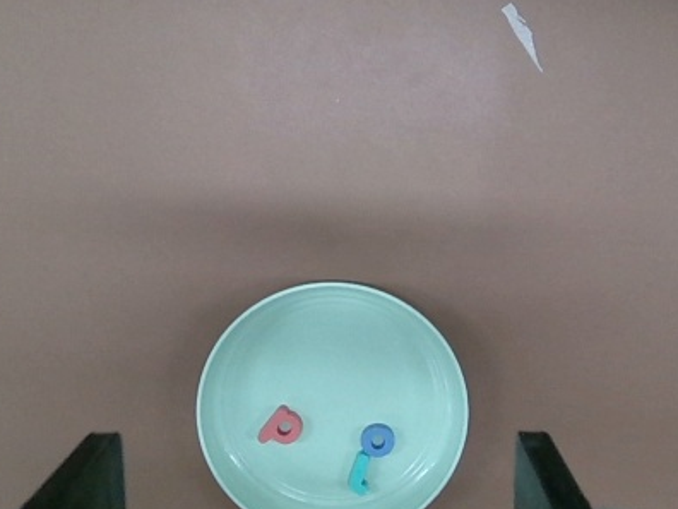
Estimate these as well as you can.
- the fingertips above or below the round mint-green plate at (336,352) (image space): below
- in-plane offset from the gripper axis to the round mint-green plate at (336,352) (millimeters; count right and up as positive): -10, -84
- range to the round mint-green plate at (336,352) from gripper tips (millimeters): 339
